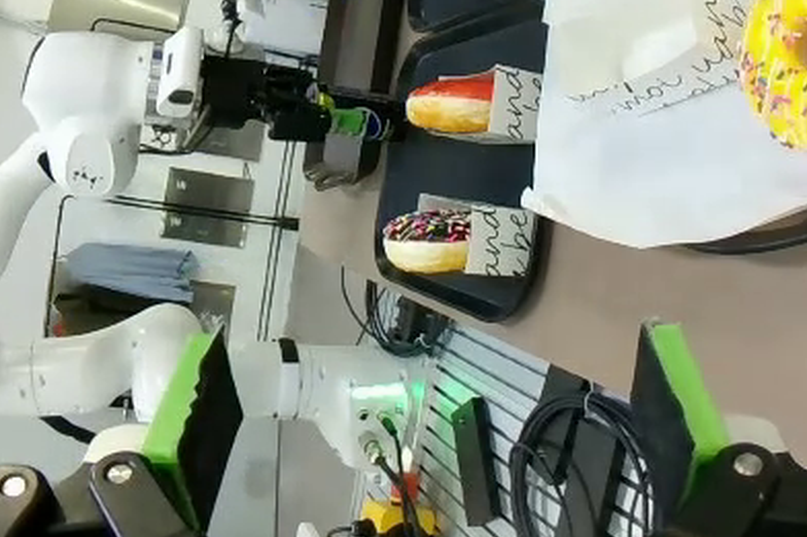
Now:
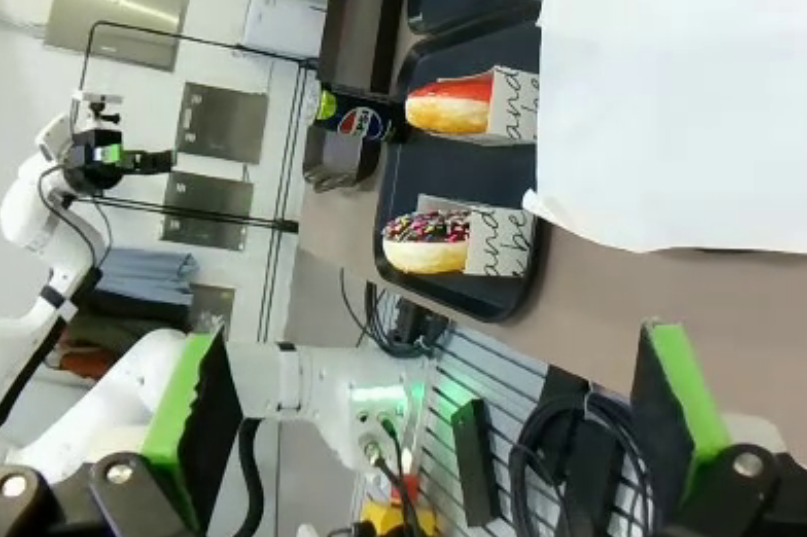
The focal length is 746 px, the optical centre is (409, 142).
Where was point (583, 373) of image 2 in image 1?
[584, 372]
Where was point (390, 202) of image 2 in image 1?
[390, 201]
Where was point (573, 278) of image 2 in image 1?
[574, 277]
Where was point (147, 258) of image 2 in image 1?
[147, 255]
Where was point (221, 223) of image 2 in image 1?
[222, 220]
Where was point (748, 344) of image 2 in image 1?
[749, 345]
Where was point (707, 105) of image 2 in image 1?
[708, 106]
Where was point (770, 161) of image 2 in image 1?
[772, 162]
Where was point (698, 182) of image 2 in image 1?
[700, 182]
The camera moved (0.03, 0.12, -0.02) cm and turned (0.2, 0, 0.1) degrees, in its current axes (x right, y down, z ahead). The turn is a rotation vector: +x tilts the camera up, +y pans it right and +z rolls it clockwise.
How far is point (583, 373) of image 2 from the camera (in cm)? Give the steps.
Match in image 1: (584, 372)
Lens distortion: too large to triangulate
Estimated depth: about 47.2 cm
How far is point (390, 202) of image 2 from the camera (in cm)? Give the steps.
Match in image 1: (390, 201)
Lens distortion: small
Without the rotation = (390, 201) rotated by (-0.2, 0, -0.1) degrees = (390, 204)
Shift in y = 204 - 202 = 2 px, too small to triangulate
Estimated depth: about 81.1 cm
